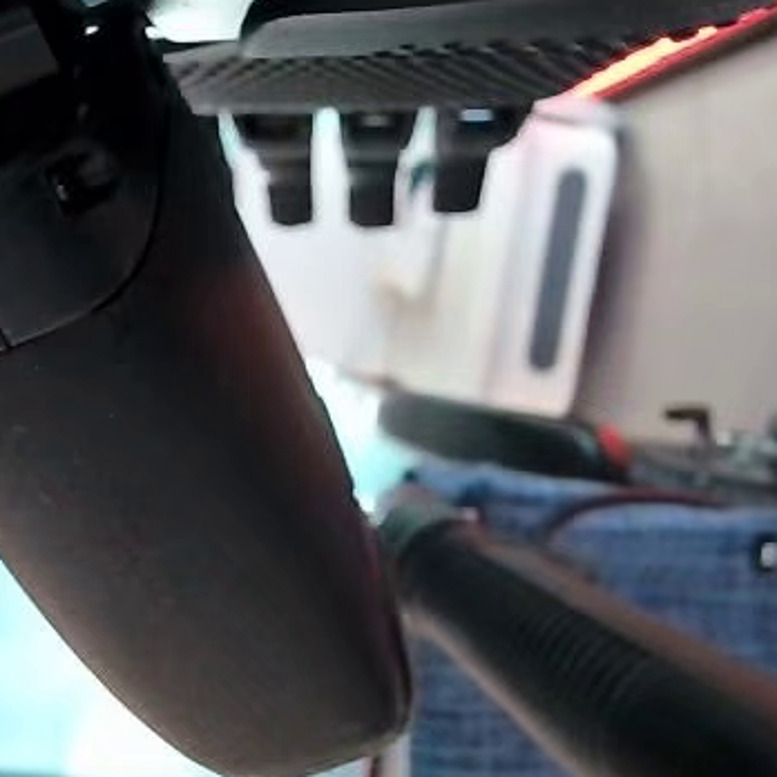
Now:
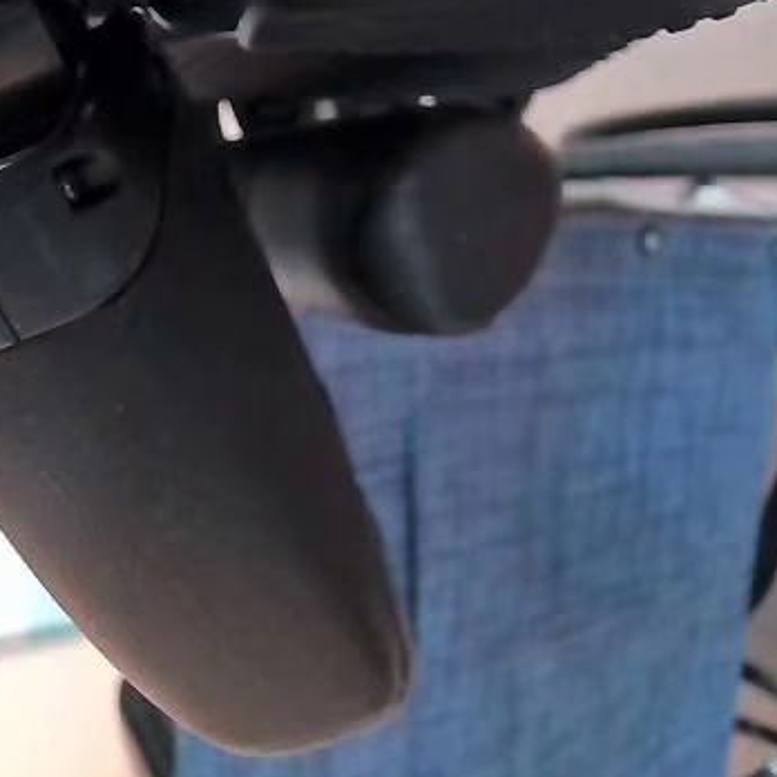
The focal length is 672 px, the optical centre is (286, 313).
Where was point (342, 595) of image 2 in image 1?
on the gripper
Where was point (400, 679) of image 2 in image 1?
on the gripper
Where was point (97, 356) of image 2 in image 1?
on the gripper
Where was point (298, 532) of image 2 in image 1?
on the gripper
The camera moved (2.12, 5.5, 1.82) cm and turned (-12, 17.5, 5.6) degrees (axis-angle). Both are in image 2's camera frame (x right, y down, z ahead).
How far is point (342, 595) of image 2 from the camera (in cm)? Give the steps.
Same point in image 1: it moves with the camera, so can't triangulate
Estimated depth ~ 7.4 cm
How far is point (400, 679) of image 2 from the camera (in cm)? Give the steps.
Same point in image 1: it moves with the camera, so can't triangulate
Estimated depth ~ 8.4 cm
